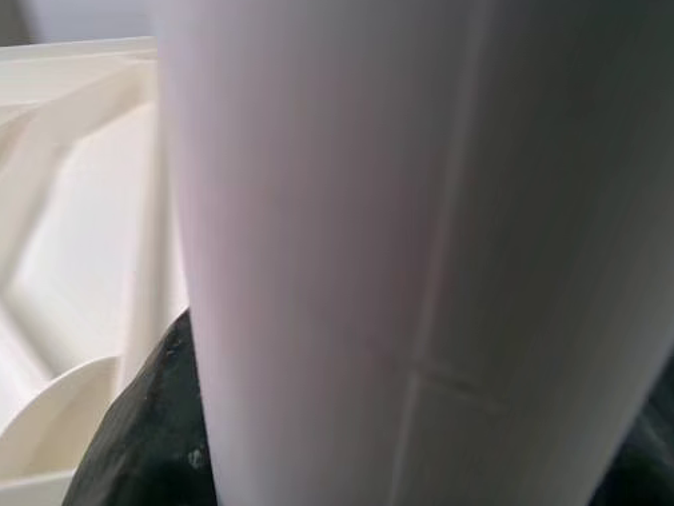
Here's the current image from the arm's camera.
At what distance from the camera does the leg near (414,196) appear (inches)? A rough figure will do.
2

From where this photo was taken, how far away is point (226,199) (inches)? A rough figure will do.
2

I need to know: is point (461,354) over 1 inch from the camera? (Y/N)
Y

